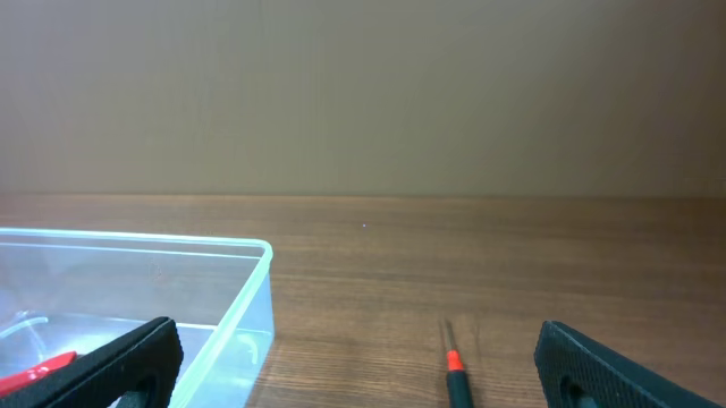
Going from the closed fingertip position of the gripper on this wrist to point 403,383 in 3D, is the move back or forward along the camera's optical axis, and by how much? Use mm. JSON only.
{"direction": "forward", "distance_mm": 205}

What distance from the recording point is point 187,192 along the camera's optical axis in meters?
0.689

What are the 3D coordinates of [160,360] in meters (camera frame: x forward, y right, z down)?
(0.086, -0.047, 0.037)

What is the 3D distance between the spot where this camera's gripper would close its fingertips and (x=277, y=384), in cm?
24.8

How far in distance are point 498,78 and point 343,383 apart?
1.546 feet

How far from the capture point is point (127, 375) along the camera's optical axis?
2.90 inches

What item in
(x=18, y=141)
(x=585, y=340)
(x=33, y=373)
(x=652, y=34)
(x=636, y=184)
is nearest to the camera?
(x=585, y=340)

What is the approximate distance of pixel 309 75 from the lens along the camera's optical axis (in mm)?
576

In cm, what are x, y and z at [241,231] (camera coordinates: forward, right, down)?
(54.5, -17.6, 4.3)

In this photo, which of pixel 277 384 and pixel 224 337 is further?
pixel 277 384

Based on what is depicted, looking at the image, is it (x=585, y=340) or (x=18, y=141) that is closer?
(x=585, y=340)

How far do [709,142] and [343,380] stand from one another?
0.647m

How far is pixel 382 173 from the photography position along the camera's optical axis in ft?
2.077

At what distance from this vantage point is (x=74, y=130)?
2.170 feet

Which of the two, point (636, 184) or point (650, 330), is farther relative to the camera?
point (636, 184)

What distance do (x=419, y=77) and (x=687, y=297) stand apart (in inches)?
16.68

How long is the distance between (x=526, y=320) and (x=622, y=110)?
0.393m

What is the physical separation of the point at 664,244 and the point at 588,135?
7.50 inches

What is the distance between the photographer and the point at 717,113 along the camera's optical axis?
21.22 inches

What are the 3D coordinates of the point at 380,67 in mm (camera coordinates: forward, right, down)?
(560, 32, -206)

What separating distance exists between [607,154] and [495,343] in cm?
41.8

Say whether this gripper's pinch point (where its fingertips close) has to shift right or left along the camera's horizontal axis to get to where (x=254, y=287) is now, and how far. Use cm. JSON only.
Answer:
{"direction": "left", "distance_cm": 7.6}

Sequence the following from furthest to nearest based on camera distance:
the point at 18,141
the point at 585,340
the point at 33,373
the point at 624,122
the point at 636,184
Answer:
the point at 18,141
the point at 636,184
the point at 624,122
the point at 33,373
the point at 585,340

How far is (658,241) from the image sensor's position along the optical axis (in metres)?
0.475

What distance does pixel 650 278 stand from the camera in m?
0.409

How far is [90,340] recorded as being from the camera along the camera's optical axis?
0.356 metres

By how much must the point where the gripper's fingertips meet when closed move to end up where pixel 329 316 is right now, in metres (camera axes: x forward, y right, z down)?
(0.281, -0.031, 0.082)
